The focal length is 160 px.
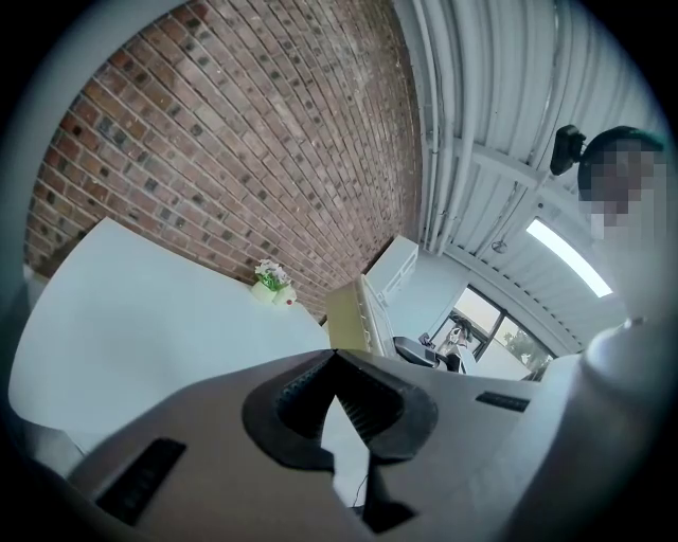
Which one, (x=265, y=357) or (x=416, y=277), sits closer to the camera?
(x=265, y=357)

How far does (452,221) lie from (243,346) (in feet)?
7.44

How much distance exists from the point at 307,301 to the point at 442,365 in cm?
115.2

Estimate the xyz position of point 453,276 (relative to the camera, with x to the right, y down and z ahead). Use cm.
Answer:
(195.3, 9.6, 233.3)

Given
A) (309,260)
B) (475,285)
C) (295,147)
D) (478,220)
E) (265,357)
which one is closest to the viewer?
(265,357)

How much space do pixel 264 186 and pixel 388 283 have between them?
132.0 centimetres

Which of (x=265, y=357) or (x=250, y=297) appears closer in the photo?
(x=265, y=357)

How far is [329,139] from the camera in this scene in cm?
63.9

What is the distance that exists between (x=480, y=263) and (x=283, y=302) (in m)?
3.08

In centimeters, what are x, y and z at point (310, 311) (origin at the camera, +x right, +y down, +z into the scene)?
(-23.9, 37.0, 141.4)

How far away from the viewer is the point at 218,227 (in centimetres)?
54.4

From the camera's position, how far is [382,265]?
160.7 cm

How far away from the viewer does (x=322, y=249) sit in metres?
1.06

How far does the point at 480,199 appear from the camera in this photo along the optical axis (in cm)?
143.5

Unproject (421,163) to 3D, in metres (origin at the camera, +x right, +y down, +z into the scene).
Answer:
(0.838, -1.080, 1.315)

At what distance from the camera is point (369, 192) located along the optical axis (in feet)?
3.45

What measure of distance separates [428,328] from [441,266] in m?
1.08

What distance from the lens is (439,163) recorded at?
1.20 metres

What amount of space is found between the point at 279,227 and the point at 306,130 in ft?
1.51

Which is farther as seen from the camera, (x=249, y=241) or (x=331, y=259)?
(x=331, y=259)

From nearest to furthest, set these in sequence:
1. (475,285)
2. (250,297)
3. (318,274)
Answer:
(250,297) → (318,274) → (475,285)

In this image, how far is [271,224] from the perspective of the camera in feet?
2.34

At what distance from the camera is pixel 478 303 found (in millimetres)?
2220
